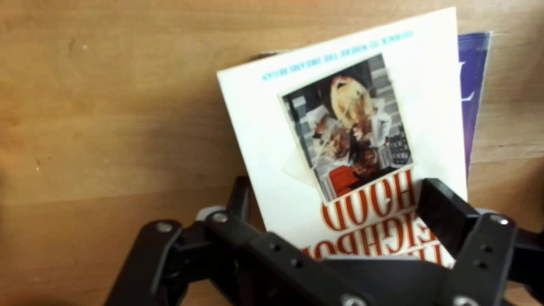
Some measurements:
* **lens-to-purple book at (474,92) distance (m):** 0.158
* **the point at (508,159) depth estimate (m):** 0.213
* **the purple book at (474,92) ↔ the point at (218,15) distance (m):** 0.137
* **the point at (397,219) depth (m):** 0.158
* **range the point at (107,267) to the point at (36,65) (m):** 0.128
